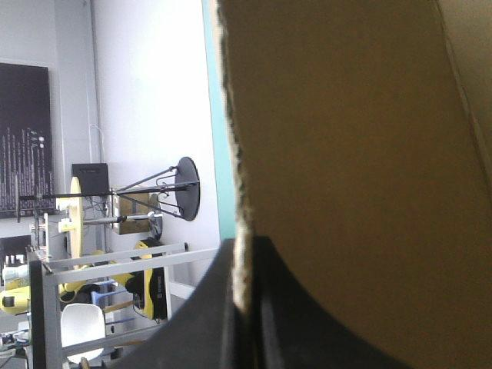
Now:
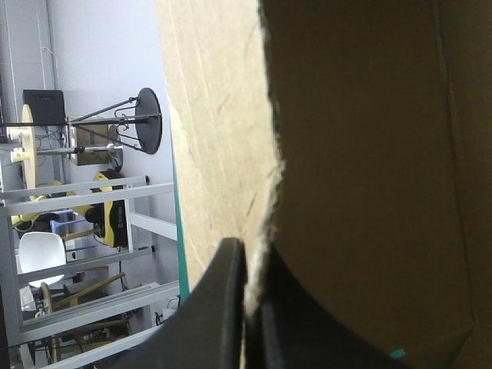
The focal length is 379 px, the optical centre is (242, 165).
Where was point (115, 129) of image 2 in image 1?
[156, 197]
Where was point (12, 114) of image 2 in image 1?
[61, 187]
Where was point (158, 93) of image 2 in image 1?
[196, 162]
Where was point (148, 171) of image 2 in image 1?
[187, 238]
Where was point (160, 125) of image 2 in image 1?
[198, 192]
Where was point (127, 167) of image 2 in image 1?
[167, 235]
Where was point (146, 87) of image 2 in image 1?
[185, 156]
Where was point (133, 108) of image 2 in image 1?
[173, 177]
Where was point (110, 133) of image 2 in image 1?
[151, 201]
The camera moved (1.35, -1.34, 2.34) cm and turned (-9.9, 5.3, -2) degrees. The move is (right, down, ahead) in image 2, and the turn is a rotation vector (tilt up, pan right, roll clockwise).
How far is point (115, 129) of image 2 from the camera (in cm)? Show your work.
In image 1: (156, 197)
Lens distortion: small
With the camera's turn undone = (156, 197) rotated by (9.9, -5.3, 2) degrees = (118, 128)
Disparity in x = 118 - 115 = 3 px, too small to triangulate
Estimated depth: about 349.4 cm
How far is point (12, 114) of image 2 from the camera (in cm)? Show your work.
In image 1: (61, 187)
Lens distortion: small
With the camera's turn undone = (61, 187) rotated by (9.9, -5.3, 2) degrees = (15, 113)
Disparity in x = 15 - 12 = 3 px, too small to triangulate
Estimated depth: about 501.7 cm
